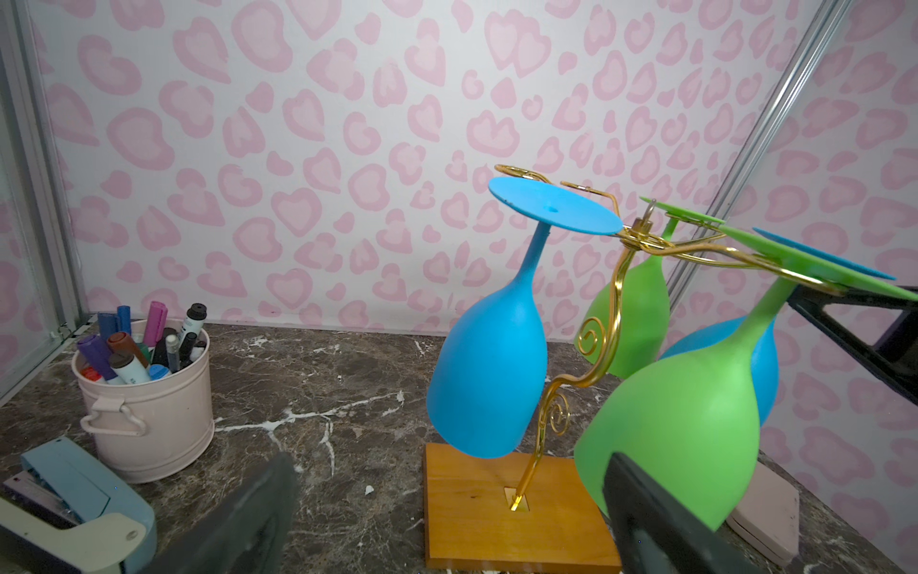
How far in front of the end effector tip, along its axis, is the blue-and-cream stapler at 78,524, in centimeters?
8.6 centimeters
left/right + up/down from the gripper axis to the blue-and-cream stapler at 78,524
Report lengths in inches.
left 11.1 inches; down 6.9 inches
